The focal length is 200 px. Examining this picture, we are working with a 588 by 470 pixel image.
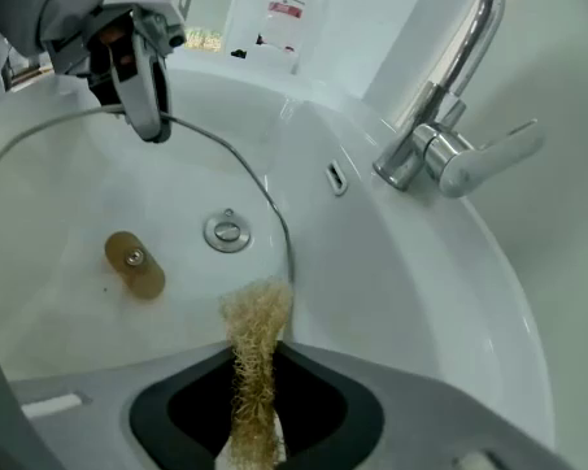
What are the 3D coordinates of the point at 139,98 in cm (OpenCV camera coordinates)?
(-12.8, -12.2, 11.8)

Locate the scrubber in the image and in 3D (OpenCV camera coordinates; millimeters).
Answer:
(255,352), at (-18, 57, 84)

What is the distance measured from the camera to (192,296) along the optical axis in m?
0.181

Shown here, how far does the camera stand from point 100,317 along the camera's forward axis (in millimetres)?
120

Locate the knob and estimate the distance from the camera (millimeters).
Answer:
(134, 264), 130 millimeters

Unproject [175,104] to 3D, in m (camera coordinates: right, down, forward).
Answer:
(-0.246, -0.291, 0.337)

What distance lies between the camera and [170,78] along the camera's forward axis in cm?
30.8

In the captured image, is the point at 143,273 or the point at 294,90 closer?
the point at 143,273

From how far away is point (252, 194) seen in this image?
0.318m

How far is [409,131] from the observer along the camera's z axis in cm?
17.6

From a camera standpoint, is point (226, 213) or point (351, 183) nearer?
point (351, 183)

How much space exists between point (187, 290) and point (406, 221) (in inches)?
8.78

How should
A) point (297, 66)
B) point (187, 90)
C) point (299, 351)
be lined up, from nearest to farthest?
point (299, 351)
point (187, 90)
point (297, 66)

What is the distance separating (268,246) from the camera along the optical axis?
259 mm

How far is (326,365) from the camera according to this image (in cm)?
7.4

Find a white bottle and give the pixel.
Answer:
[287,16]

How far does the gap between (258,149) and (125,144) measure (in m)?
0.261

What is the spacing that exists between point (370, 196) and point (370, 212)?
0.052 ft

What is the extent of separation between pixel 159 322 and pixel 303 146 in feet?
0.997

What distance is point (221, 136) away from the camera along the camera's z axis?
378 millimetres
